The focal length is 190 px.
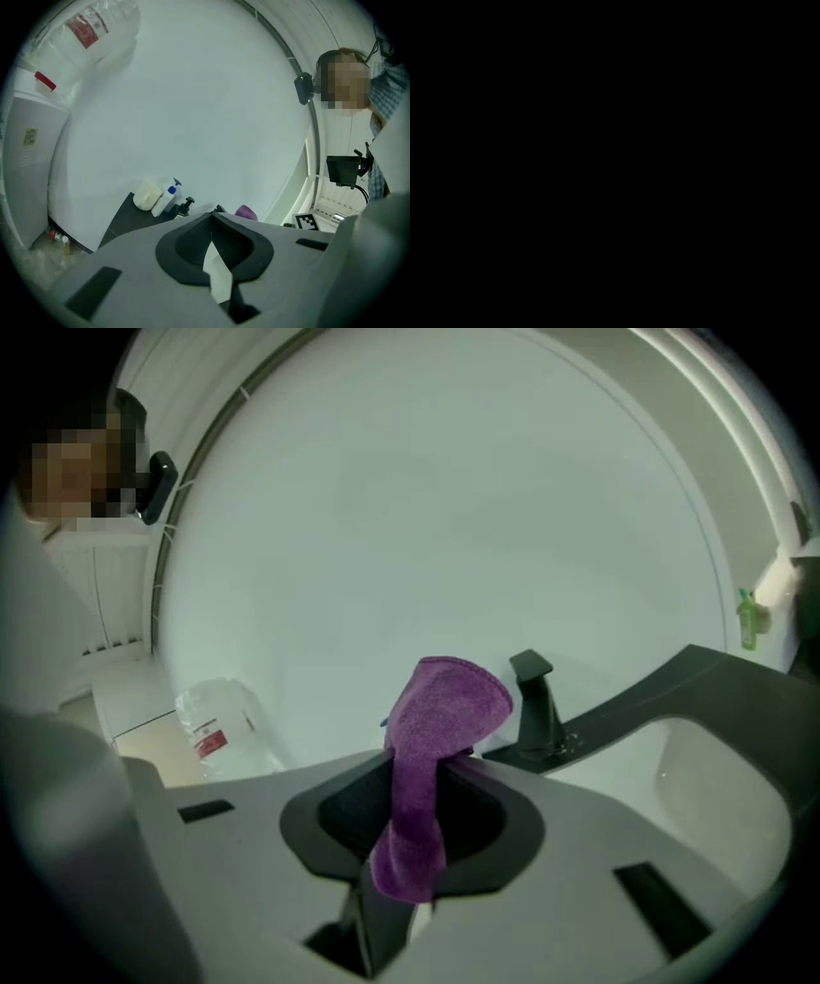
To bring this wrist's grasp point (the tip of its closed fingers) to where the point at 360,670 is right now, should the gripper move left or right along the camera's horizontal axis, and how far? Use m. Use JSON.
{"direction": "left", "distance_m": 0.113}

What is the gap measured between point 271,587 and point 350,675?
0.37m

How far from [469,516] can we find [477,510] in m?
0.02

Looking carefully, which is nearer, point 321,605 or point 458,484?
point 458,484

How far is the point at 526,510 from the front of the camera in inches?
10.92

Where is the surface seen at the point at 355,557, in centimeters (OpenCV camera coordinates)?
(-12.3, -21.2, 39.0)

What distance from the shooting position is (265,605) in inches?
19.77

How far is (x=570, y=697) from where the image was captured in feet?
1.06

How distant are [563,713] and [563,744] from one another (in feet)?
0.26

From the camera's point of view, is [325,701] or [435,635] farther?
[325,701]

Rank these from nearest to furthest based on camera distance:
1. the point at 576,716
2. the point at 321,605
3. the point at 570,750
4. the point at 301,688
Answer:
the point at 570,750, the point at 576,716, the point at 321,605, the point at 301,688

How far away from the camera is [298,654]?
0.49 metres

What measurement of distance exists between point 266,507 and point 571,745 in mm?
993

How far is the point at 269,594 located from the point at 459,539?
1.791ft

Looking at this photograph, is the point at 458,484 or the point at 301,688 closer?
the point at 458,484

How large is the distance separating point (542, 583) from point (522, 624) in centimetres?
8.5

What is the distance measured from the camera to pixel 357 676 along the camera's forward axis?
0.45m

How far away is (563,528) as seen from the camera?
0.868 feet

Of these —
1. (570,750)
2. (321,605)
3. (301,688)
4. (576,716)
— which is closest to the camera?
(570,750)

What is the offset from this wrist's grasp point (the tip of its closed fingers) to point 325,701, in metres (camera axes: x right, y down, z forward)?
(-0.229, 0.077, 0.393)

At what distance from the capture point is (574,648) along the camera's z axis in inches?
11.98

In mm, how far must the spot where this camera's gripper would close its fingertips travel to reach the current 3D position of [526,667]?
241

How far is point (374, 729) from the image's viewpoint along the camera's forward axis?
472mm

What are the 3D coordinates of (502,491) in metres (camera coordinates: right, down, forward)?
(0.172, -0.307, 0.280)

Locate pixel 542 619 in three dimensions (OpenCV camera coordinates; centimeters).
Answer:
(24.1, -6.4, 31.4)

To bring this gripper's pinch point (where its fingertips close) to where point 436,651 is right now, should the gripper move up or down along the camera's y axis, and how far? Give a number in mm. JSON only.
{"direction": "up", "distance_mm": 59}

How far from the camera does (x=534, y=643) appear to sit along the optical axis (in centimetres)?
32.6
